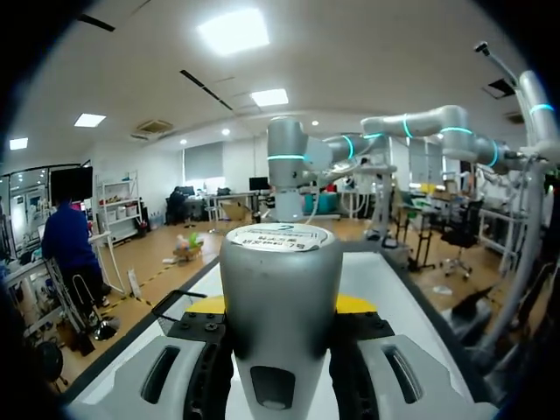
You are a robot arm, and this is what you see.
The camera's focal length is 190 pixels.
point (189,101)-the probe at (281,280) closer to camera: The probe at (281,280)
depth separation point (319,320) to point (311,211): 5.4 feet
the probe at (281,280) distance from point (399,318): 1.3 feet
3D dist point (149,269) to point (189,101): 9.4 feet
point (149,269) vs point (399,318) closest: Point (399,318)
